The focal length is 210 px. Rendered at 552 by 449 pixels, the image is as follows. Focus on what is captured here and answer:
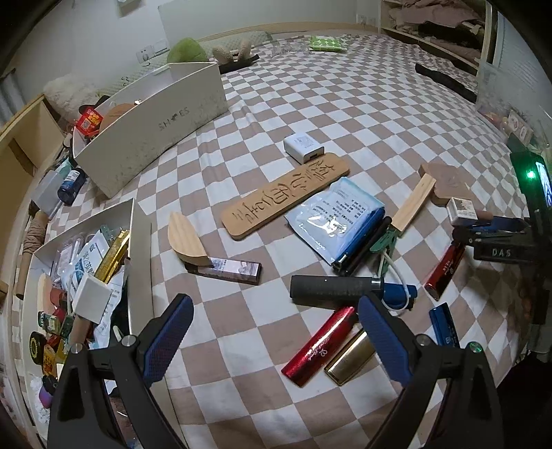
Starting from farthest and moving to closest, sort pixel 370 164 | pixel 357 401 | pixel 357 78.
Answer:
pixel 357 78 > pixel 370 164 > pixel 357 401

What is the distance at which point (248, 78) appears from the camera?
46.1 cm

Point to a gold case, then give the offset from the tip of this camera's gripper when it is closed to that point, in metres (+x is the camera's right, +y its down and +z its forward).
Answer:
(350,357), offset (0.062, 0.062, 0.012)

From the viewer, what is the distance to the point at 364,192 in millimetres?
222

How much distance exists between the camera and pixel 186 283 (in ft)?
0.66

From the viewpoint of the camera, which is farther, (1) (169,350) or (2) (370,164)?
(2) (370,164)

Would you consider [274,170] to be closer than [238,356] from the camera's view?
No

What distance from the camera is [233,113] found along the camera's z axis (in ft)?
1.20

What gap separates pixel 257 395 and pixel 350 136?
1.141ft

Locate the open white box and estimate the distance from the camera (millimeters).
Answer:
[137,276], 176 millimeters

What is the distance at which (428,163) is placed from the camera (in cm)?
22.7

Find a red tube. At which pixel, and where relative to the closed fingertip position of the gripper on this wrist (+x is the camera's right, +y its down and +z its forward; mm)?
[319,345], offset (36, 52, 21)

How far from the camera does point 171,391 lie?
0.14m

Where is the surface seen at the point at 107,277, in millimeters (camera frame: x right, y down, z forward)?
(-171, 42, 166)

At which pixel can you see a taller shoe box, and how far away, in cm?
(155, 131), 29.6 cm

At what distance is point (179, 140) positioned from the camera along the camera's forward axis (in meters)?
0.35

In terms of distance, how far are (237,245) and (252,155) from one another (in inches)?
5.64

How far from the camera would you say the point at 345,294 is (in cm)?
16.1

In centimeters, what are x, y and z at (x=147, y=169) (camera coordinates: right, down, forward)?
(-23.2, -12.4, 32.4)

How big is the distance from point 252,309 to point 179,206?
0.17 meters

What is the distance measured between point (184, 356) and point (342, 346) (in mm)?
142
